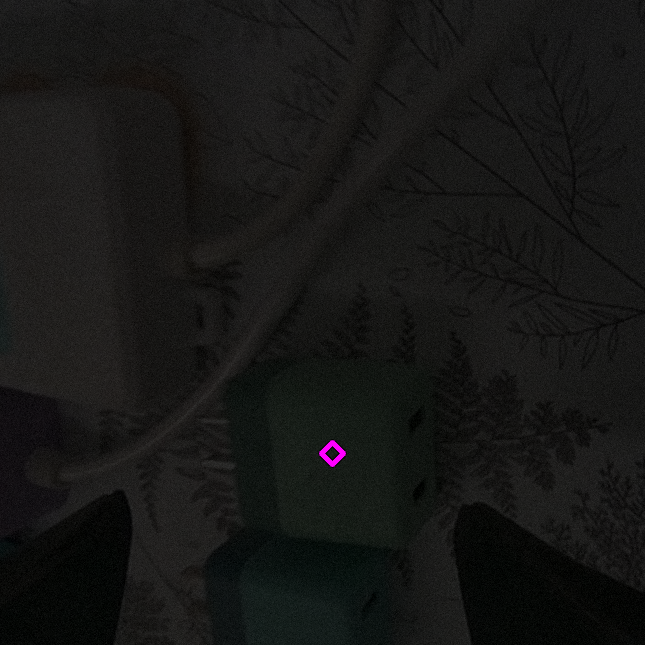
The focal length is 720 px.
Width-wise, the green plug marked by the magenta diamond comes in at 5 centimeters.
